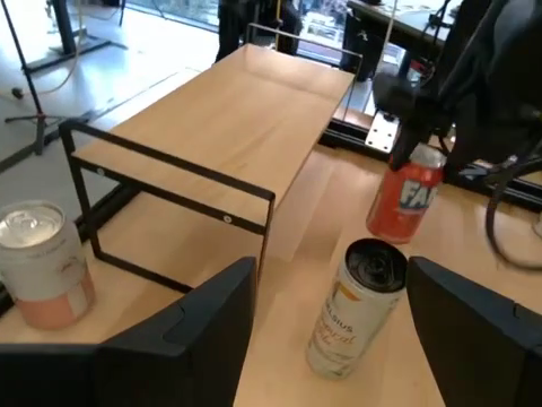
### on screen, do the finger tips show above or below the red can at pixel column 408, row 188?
Below

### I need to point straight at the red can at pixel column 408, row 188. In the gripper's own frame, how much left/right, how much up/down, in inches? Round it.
Right by 5 inches; down by 3 inches

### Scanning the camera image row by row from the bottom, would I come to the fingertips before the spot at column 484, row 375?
No

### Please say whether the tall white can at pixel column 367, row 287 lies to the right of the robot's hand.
Yes

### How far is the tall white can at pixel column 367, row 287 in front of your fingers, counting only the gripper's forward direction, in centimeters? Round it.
14 centimeters

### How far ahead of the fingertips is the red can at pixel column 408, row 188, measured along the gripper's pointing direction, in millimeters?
312 millimeters

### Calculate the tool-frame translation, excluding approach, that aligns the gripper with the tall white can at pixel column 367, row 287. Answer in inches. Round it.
Right by 2 inches; down by 4 inches

